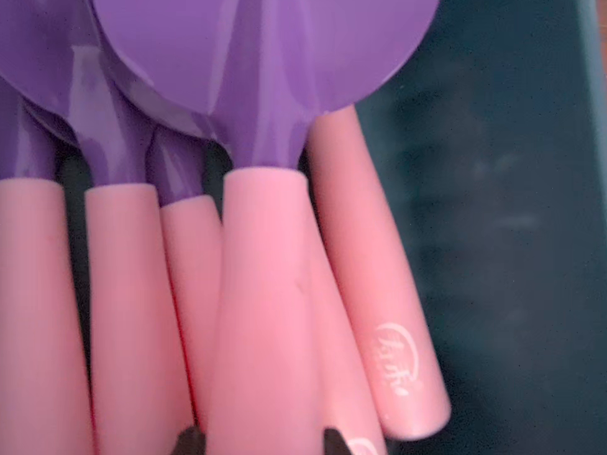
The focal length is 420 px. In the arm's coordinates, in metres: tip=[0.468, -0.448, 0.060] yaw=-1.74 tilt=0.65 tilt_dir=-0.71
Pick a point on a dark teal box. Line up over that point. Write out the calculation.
Dark teal box: at (588, 116)
Going straight down, the gripper lands at: (256, 434)
Error right in the picture ~ 0.074 m
Error up in the picture ~ 0.070 m
Picture right, in the arm's axes = (cos(yaw), sin(yaw)) = (cos(-1.74), sin(-1.74)) = (-0.168, -0.986)
Picture up, in the arm's axes = (-sin(yaw), cos(yaw)) = (0.986, -0.168)
Move = error right * picture right + error up * picture up = 0.074 * (-0.168, -0.986) + 0.070 * (0.986, -0.168) = (0.057, -0.085) m
New position = tip + move = (0.468, -0.448) + (0.057, -0.085) = (0.525, -0.533) m
Distance to move = sqrt(0.057**2 + (-0.085)**2) = 0.102 m
Lined up already (within 0.02 m)? 0.102 >= 0.02, so no
